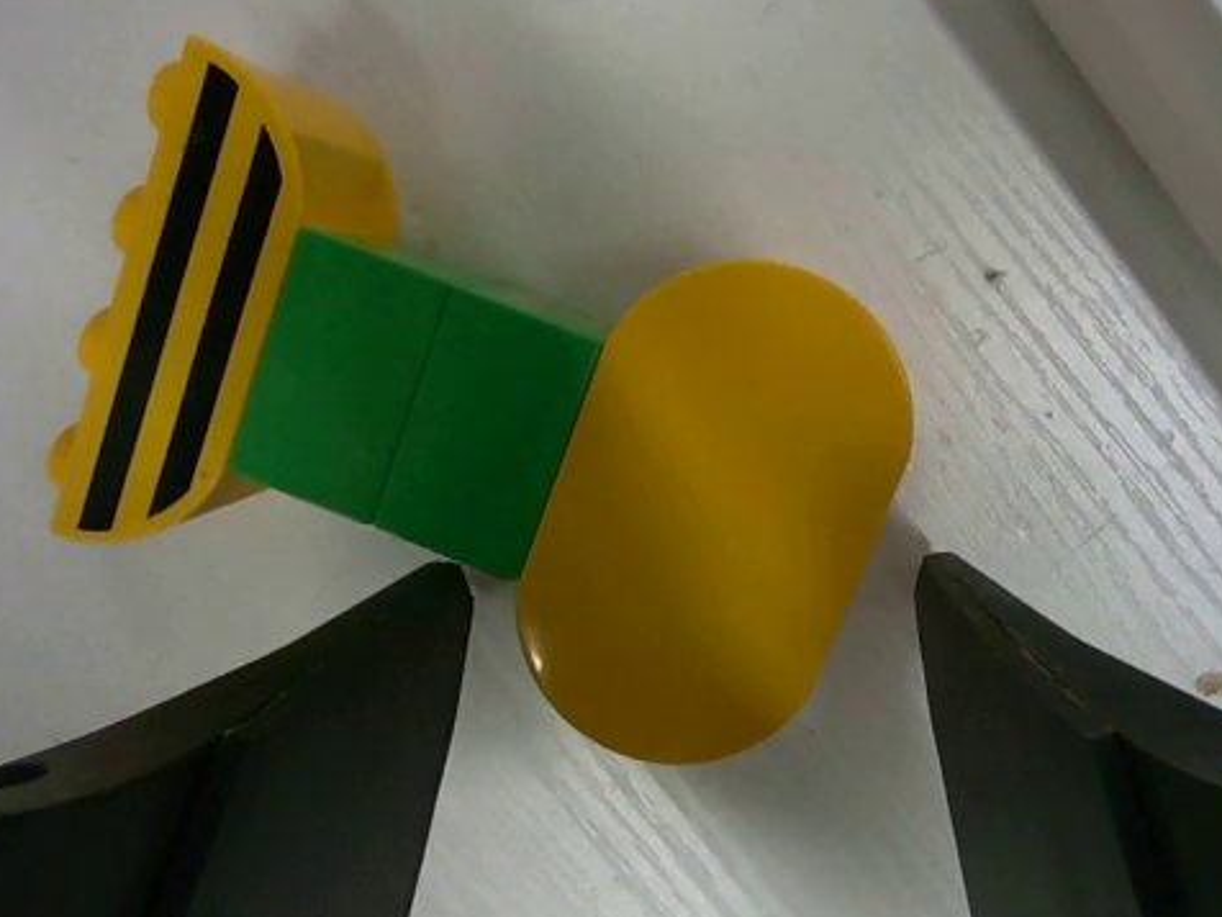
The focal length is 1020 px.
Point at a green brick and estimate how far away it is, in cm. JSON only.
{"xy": [358, 312], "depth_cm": 11.9}
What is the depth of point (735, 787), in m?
0.16
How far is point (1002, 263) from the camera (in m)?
0.14
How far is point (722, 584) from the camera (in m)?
0.12
